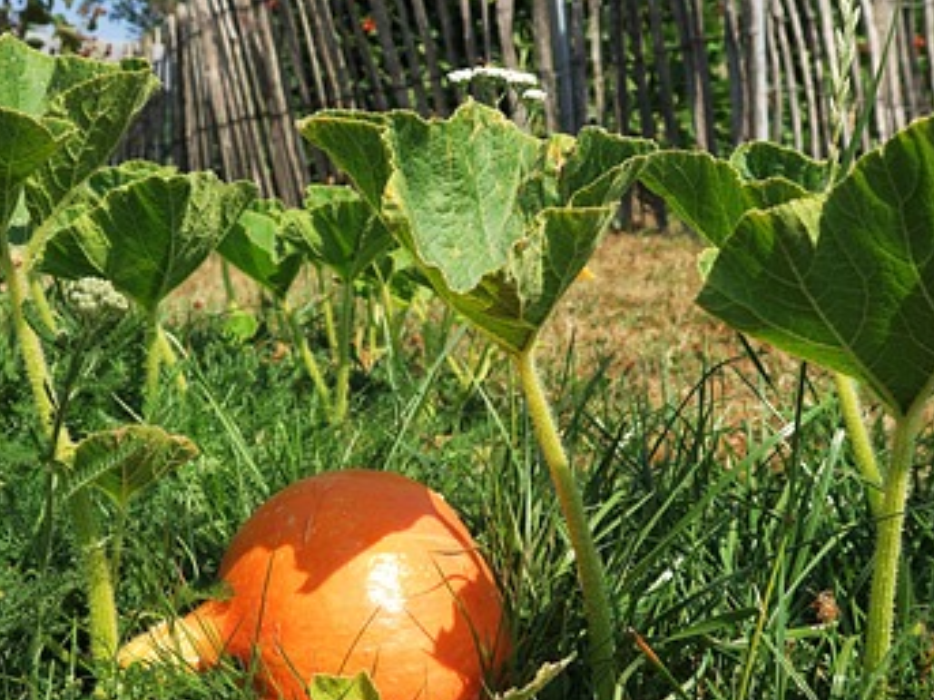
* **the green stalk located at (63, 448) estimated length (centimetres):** 27.5
